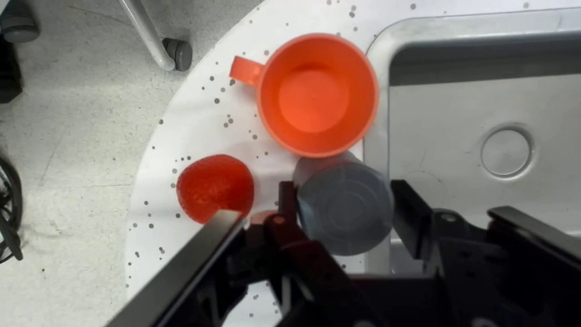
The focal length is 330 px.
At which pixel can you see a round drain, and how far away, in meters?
(506, 152), 0.263 meters

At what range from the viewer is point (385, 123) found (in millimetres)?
193

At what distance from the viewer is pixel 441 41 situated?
189mm

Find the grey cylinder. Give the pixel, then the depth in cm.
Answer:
(344, 214), 14.4 cm

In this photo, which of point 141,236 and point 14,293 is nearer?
point 141,236

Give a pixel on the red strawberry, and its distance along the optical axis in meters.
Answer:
[215,187], 0.177 meters

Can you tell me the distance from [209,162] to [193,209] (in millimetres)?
27

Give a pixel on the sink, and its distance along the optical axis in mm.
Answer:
(436, 113), 259 mm

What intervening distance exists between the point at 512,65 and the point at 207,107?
0.226 meters

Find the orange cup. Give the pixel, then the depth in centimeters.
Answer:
(315,97), 19.5 centimeters

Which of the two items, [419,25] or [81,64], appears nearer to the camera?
[419,25]

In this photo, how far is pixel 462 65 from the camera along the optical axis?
0.825ft

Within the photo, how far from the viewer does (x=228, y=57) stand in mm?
197

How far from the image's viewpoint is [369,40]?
190mm

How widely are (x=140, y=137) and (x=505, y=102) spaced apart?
73.6 centimetres

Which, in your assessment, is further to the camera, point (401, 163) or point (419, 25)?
point (401, 163)

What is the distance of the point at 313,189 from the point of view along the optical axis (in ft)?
0.474

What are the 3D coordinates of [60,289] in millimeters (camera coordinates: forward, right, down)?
(856, -590, 325)

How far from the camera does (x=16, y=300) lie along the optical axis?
0.868m

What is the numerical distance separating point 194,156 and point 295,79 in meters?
0.078

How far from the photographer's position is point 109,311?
2.815ft

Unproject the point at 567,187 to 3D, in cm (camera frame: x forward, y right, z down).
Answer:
(26.5, 22.1, 1.9)
